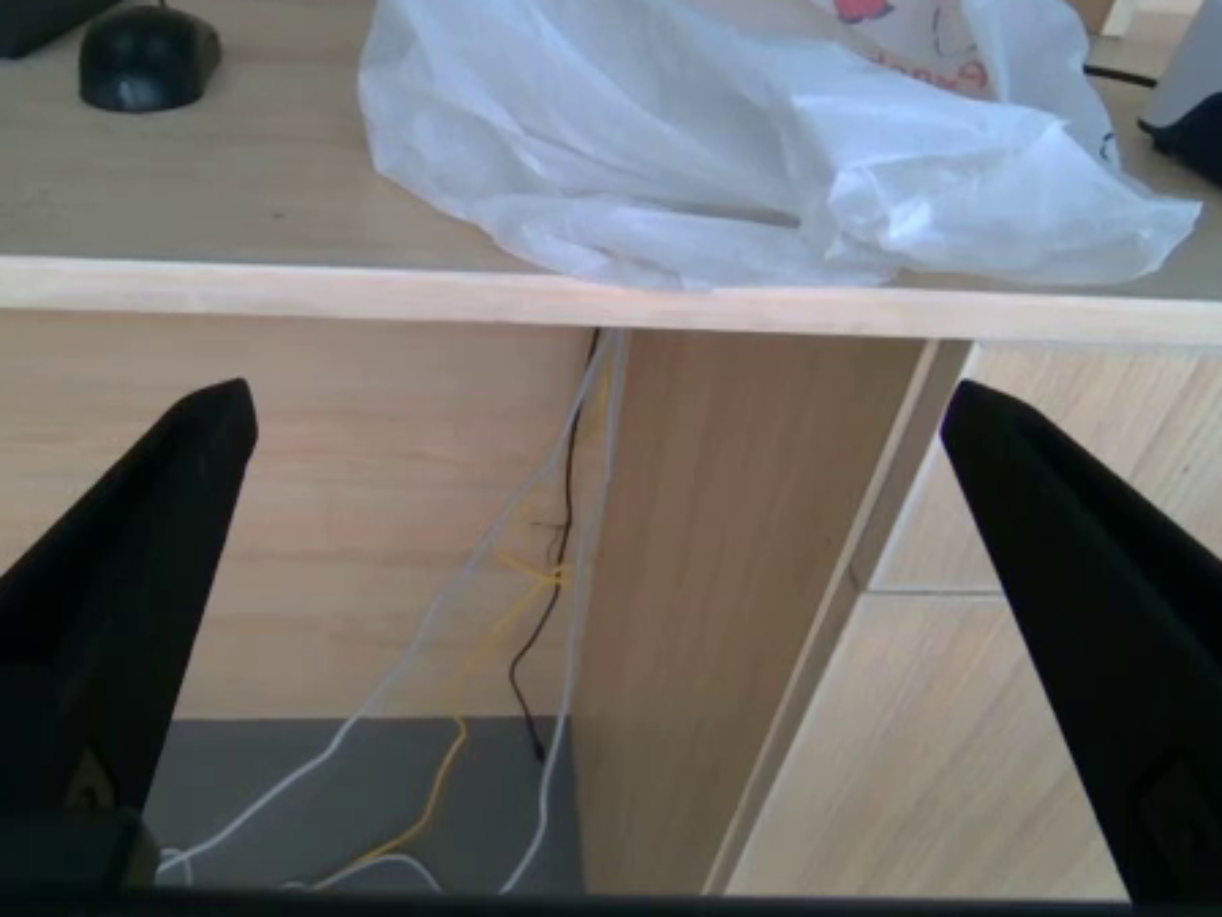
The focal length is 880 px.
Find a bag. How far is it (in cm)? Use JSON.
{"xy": [730, 102], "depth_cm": 23.7}
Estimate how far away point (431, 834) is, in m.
1.09
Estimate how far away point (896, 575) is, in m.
0.40
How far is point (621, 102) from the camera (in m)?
0.27
